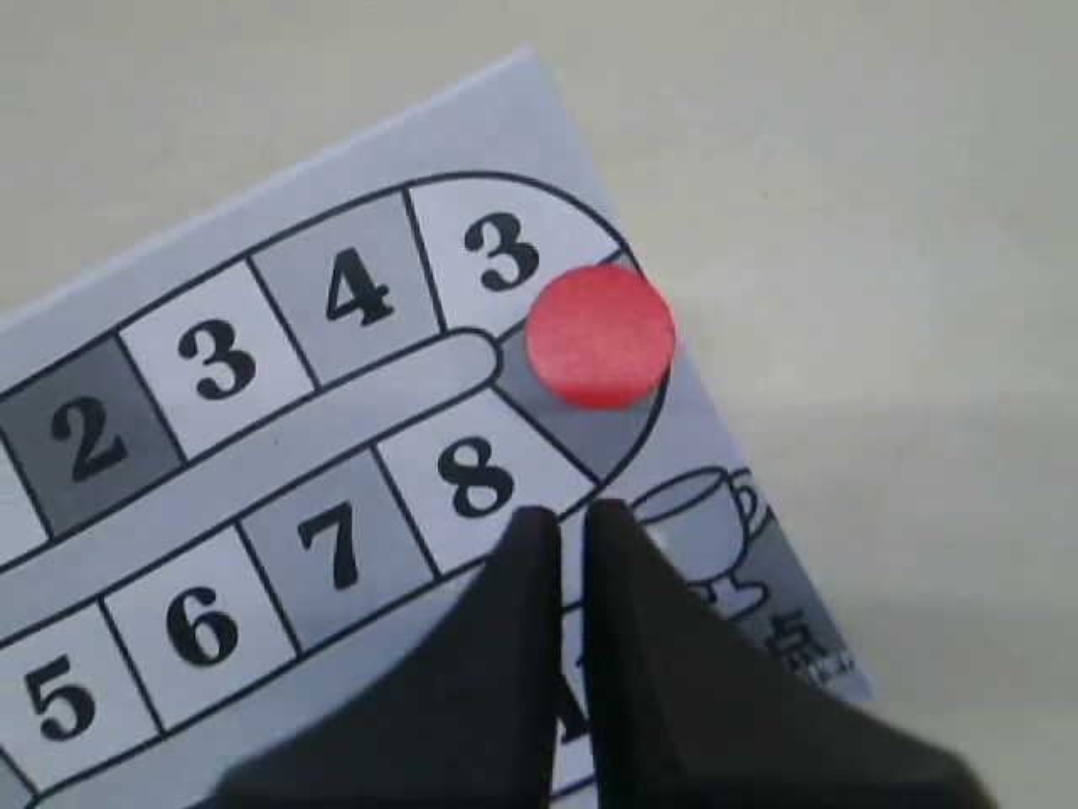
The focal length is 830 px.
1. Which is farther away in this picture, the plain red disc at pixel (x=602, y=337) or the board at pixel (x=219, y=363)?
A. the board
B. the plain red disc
A
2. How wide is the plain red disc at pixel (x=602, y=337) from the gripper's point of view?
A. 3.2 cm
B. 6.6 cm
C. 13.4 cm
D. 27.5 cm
A
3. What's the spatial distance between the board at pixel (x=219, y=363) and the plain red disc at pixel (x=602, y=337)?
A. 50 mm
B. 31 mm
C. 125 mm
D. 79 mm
C
